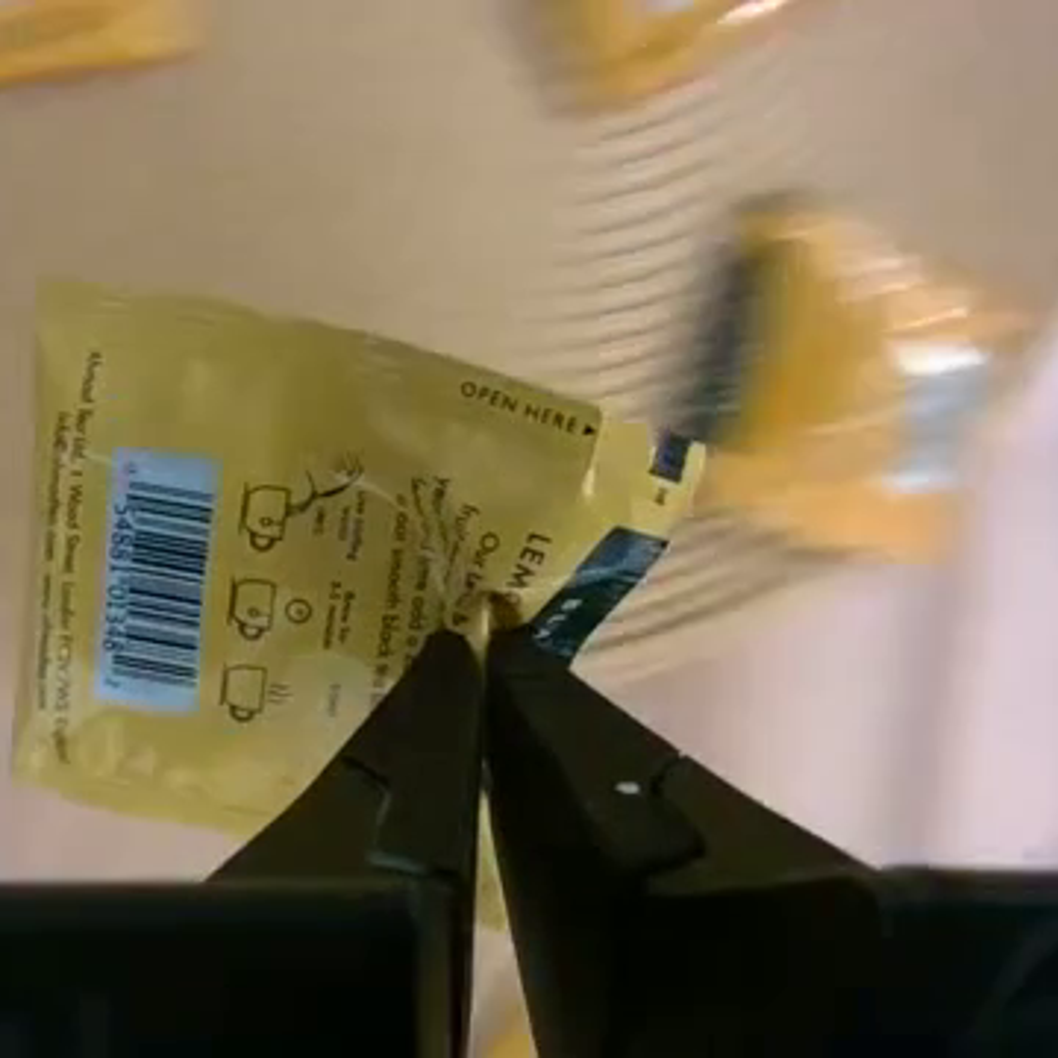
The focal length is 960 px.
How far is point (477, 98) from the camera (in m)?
0.167
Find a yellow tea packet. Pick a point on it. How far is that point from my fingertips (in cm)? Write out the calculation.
Where the fingertips would meet: pixel (497, 686), depth: about 10.9 cm
Yellow tea packet: pixel (859, 348), depth: about 20.1 cm
Ahead = object depth - fingertip depth = 20.1 - 10.9 = 9.2 cm
Right of the fingertips: about 8.6 cm
Down from the fingertips: about -5.6 cm
Distance = sqrt(ahead^2 + right^2 + down^2) = sqrt(9.2^2 + 8.6^2 + (-5.6)^2) = 13.8 cm
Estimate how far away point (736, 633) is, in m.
0.211
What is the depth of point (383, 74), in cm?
16.1
